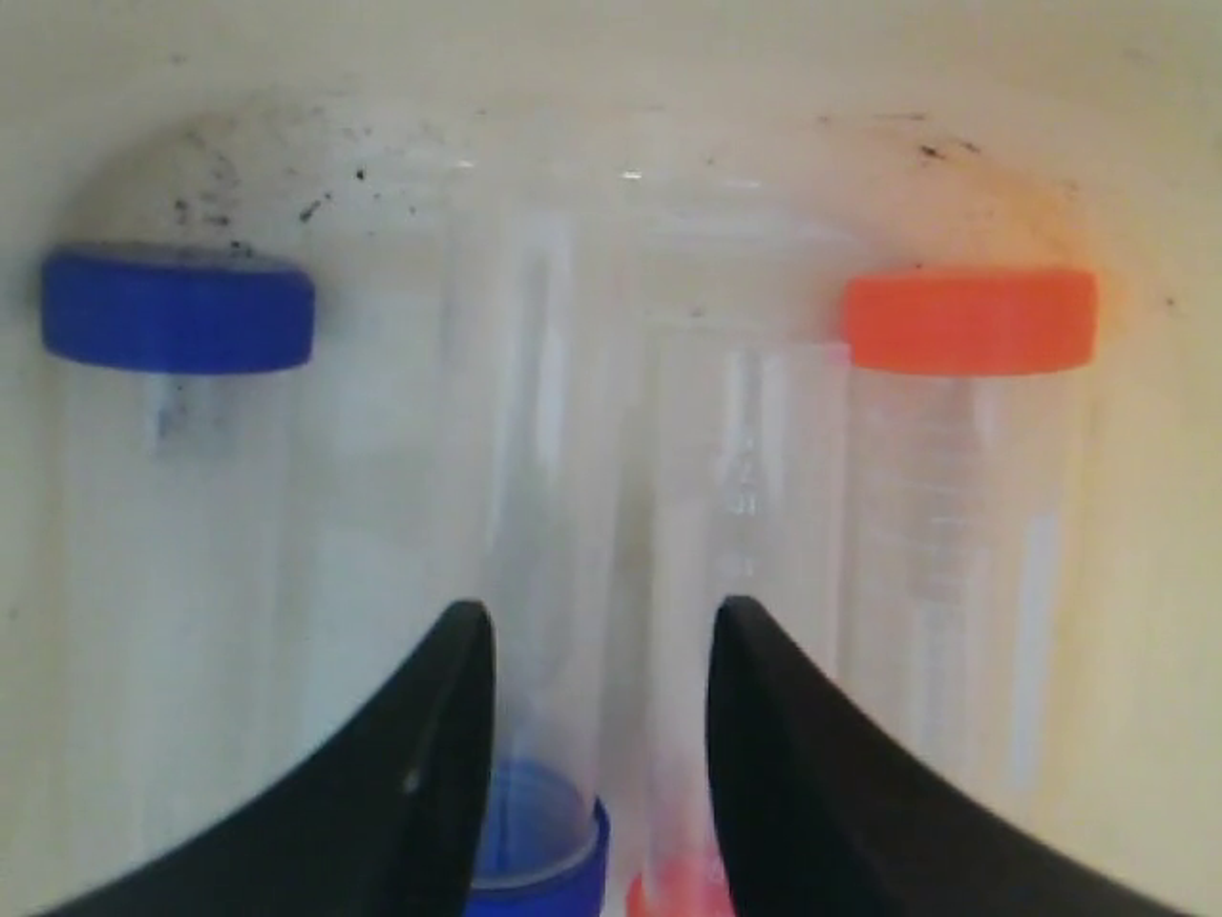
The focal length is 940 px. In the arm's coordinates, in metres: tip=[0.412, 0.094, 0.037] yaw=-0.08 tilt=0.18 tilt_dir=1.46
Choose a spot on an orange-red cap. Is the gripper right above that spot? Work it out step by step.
Orange-red cap: pixel (923, 323)
Where the gripper would land: (600, 580)
Error right in the image ≈ 0.046 m
Error up in the image ≈ 0.043 m
Image right, in the arm's axes = (cos(yaw), sin(yaw)) = (cos(-0.08), sin(-0.08)) = (0.997, -0.080)
Image up, in the arm's axes = (-sin(yaw), cos(yaw)) = (0.080, 0.997)
Move = error right × image right + error up × image up = 0.046 × (0.997, -0.080) + 0.043 × (0.080, 0.997) = (0.049, 0.039) m
New position = tip + move = (0.412, 0.094) + (0.049, 0.039) = (0.461, 0.133) m
Distance to move = √(0.049² + 0.039²) = 0.063 m
Lined up (within 0.02 m)? 0.063 ≥ 0.02, so no
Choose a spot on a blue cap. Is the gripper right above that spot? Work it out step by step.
Blue cap: pixel (125, 306)
Where the gripper would land: (600, 580)
Error right in the image ≈ -0.065 m
Error up in the image ≈ 0.043 m
Image right, in the arm's axes = (cos(yaw), sin(yaw)) = (cos(-0.08), sin(-0.08)) = (0.997, -0.080)
Image up, in the arm's axes = (-sin(yaw), cos(yaw)) = (0.080, 0.997)
Move = error right × image right + error up × image up = -0.065 × (0.997, -0.080) + 0.043 × (0.080, 0.997) = (-0.061, 0.048) m
New position = tip + move = (0.412, 0.094) + (-0.061, 0.048) = (0.351, 0.142) m
Distance to move = √((-0.061)² + 0.048²) = 0.078 m
Lined up (within 0.02 m)? 0.078 ≥ 0.02, so no
